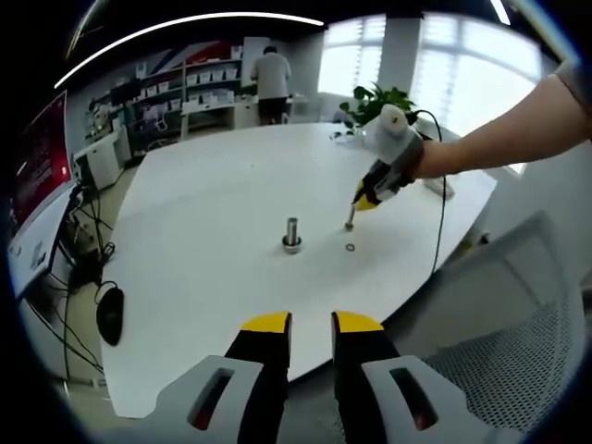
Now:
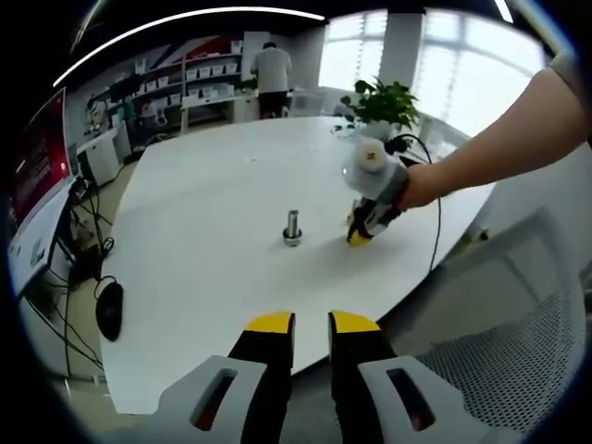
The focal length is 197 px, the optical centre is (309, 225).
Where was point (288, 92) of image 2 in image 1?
[287, 99]
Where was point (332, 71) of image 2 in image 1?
[331, 77]
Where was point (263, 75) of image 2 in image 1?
[262, 81]
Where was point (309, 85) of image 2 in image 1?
[308, 91]
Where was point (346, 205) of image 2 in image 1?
[345, 211]
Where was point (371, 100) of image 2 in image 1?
[370, 106]
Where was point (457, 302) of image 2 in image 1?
[457, 305]
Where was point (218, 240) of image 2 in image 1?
[218, 246]
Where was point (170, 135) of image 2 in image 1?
[171, 141]
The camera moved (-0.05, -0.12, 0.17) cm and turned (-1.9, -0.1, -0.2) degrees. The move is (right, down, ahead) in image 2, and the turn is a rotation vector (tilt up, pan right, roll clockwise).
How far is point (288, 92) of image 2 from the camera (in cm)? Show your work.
Same point in image 1: (287, 99)
Lens distortion: too large to triangulate
Estimated depth ≈ 226.0 cm
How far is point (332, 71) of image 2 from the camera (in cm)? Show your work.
Same point in image 1: (331, 77)
Lens distortion: too large to triangulate
Estimated depth ≈ 292.7 cm
